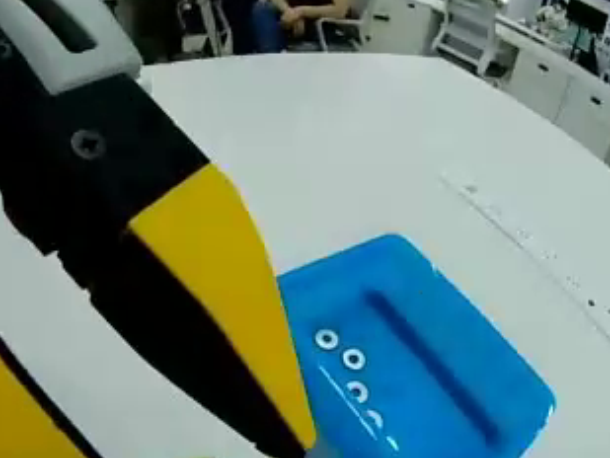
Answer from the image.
Pixel [188, 66] is at a depth of 0.637 meters.
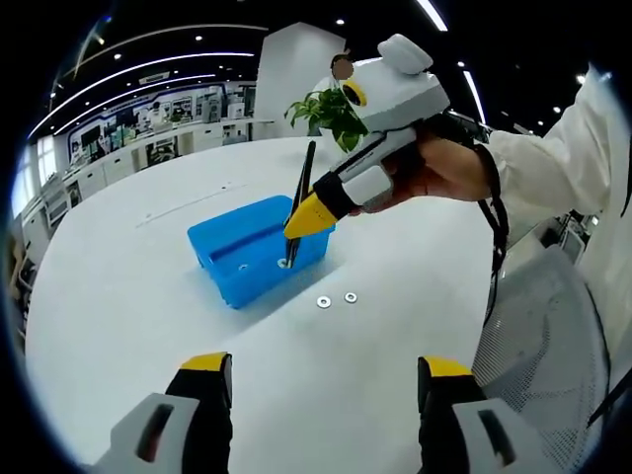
Pixel [162, 237] is at a depth of 0.289 meters.
